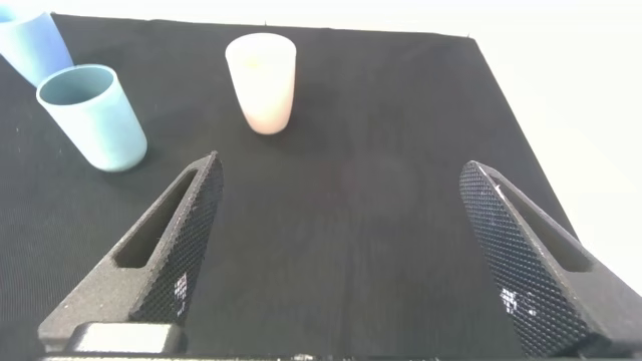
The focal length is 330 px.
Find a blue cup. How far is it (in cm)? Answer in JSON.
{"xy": [29, 42], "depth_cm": 41.1}
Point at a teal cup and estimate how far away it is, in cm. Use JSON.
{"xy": [94, 114], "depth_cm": 31.6}
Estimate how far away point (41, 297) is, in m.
0.293
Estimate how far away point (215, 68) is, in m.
0.532
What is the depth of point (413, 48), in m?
0.606
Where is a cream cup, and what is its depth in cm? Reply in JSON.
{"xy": [262, 82], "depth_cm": 35.5}
